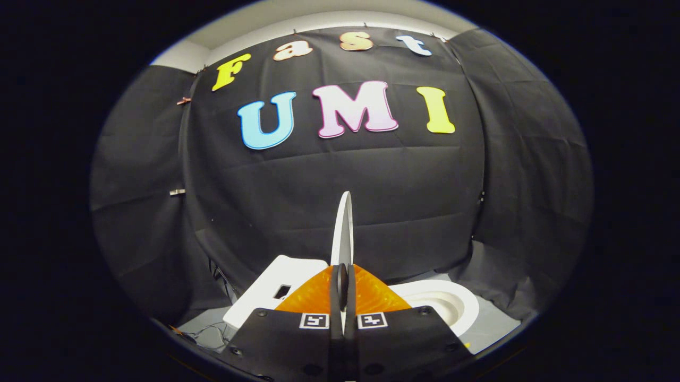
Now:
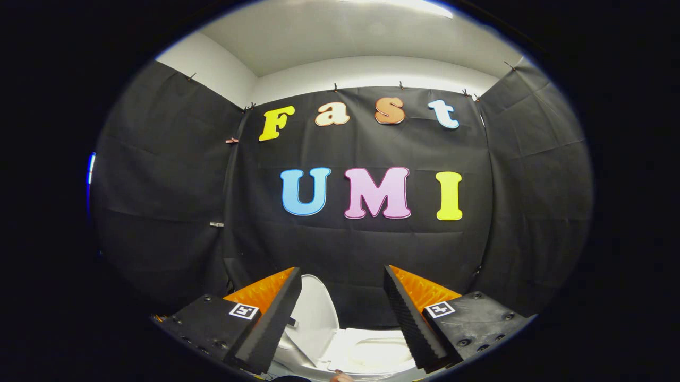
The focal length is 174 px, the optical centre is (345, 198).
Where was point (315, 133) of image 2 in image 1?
[274, 67]
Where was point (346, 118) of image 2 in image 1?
[308, 49]
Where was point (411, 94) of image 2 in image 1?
[377, 31]
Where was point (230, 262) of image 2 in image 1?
[203, 235]
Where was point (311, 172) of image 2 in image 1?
[273, 99]
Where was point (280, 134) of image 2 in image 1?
[235, 78]
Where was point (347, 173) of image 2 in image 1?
[315, 91]
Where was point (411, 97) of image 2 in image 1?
[378, 32]
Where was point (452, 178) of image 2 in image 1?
[435, 92]
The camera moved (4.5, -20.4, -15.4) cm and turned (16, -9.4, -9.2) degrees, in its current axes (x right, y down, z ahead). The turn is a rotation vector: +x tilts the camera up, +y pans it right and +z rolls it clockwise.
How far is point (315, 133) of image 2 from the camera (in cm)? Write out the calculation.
In image 1: (274, 67)
Lens distortion: too large to triangulate
Depth by eye ~ 106.5 cm
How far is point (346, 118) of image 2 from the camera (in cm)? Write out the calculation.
In image 1: (308, 49)
Lens distortion: too large to triangulate
Depth by eye ~ 105.3 cm
